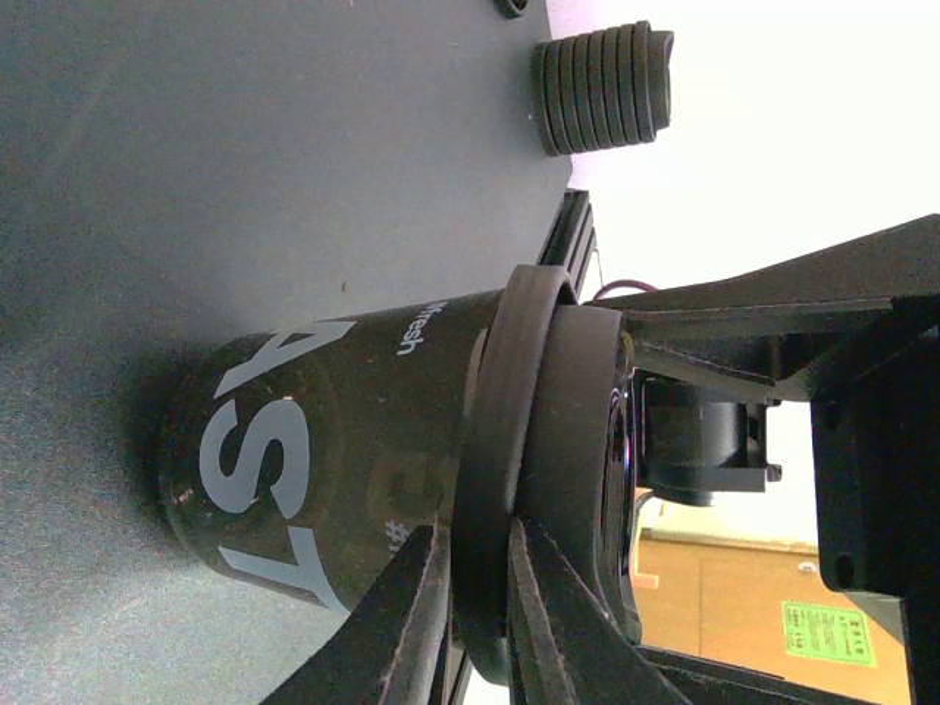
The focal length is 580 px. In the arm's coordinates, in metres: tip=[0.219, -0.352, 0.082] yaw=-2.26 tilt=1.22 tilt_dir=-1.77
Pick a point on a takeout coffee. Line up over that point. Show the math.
Takeout coffee: pixel (317, 457)
Spot straight below the gripper: (466, 554)
Gap right in the image ≈ 0.003 m
Gap up in the image ≈ 0.013 m
Image right, in the arm's axes = (cos(yaw), sin(yaw)) = (cos(-2.26), sin(-2.26)) = (-0.636, -0.772)
Image up, in the arm's axes = (-sin(yaw), cos(yaw)) = (0.772, -0.636)
Move = gap right × image right + gap up × image up = 0.003 × (-0.636, -0.772) + 0.013 × (0.772, -0.636) = (0.008, -0.011) m
Target = tip + move = (0.219, -0.352) + (0.008, -0.011) = (0.227, -0.363) m
Distance to move = √(0.008² + (-0.011)²) = 0.014 m
Lined up before the move (within 0.02 m)? 0.014 < 0.02, so yes
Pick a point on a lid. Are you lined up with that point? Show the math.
Lid: pixel (566, 485)
Spot straight below the gripper: (466, 554)
Gap right in the image ≈ 0.003 m
Gap up in the image ≈ 0.013 m
Image right, in the arm's axes = (cos(yaw), sin(yaw)) = (cos(-2.26), sin(-2.26)) = (-0.636, -0.772)
Image up, in the arm's axes = (-sin(yaw), cos(yaw)) = (0.772, -0.636)
Move = gap right × image right + gap up × image up = 0.003 × (-0.636, -0.772) + 0.013 × (0.772, -0.636) = (0.008, -0.011) m
Target = tip + move = (0.219, -0.352) + (0.008, -0.011) = (0.227, -0.363) m
Distance to move = √(0.008² + (-0.011)²) = 0.014 m
Lined up (within 0.02 m)? 0.014 < 0.02, so yes
